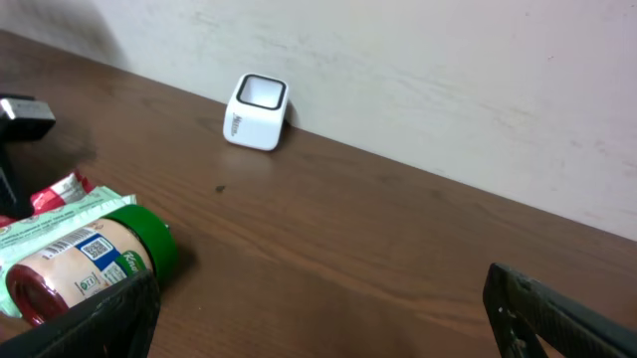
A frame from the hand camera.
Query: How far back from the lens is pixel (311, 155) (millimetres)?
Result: 536 mm
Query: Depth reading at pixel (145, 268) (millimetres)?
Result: 229 mm
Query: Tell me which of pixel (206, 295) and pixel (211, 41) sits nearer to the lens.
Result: pixel (206, 295)
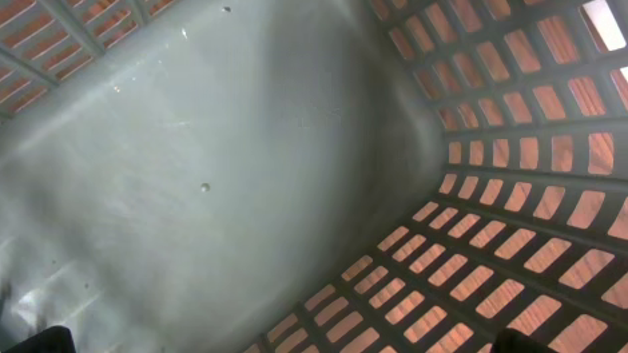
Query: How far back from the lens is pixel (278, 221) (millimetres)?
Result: 350 mm
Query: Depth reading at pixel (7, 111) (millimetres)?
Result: 273 mm
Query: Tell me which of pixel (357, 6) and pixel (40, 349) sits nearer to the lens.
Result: pixel (40, 349)
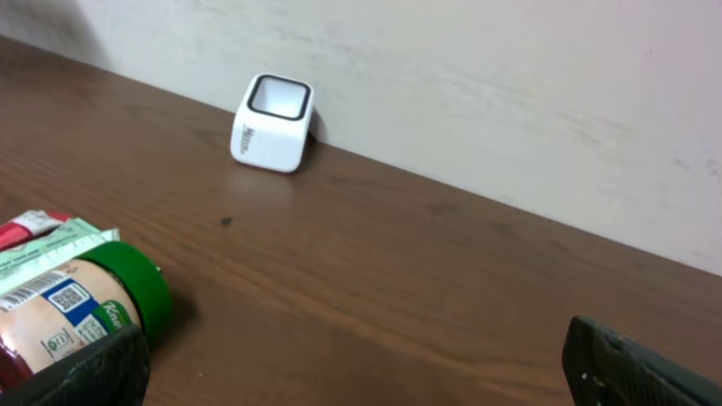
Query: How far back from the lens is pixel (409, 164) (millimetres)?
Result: 605 mm
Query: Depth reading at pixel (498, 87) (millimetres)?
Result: 534 mm
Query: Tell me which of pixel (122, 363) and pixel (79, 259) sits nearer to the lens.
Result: pixel (122, 363)
